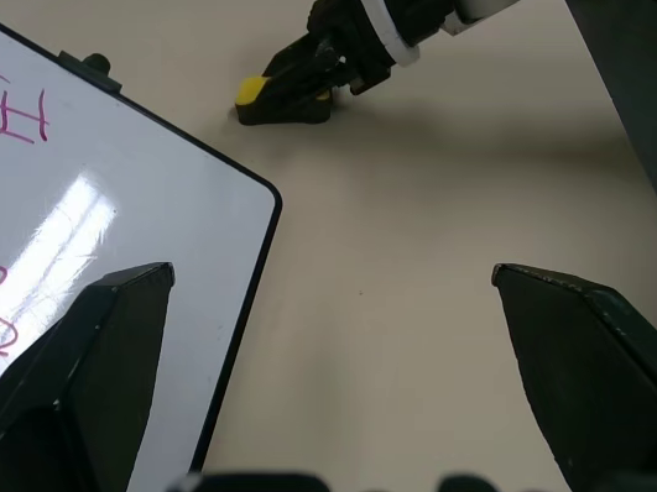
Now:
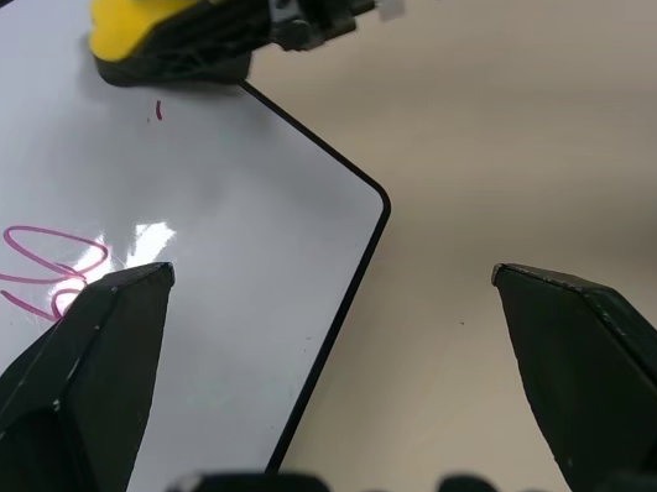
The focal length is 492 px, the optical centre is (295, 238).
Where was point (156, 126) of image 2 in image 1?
[45, 147]
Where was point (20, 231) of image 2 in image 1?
out of view
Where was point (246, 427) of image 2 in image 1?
[172, 421]
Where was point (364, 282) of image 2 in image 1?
[270, 272]
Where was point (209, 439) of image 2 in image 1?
hidden
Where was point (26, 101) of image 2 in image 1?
out of view
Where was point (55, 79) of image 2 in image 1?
out of view
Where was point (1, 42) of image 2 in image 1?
out of view
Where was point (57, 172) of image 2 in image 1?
out of view
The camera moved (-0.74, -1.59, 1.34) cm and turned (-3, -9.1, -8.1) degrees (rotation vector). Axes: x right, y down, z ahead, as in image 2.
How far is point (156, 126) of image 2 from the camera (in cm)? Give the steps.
Same point in image 1: (45, 147)
Lens distortion: small
With the camera's turn undone = (45, 147) rotated by (3, 9.1, 8.1) degrees = (150, 99)
Shift in y = 99 - 126 = -27 px
Pixels from centre = 99 - 238 = -139 px
Depth = (focal length × move down - pixels from centre × move ahead) / shift = (492 × (-1.59) - (-139) × 1.34) / (-27) = (-782.28 - (-186.26)) / (-27) = -596.02 / (-27) = 22.1 cm
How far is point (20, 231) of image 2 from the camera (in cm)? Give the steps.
Same point in image 1: out of view, so can't triangulate
Estimated depth ≈ 17.4 cm
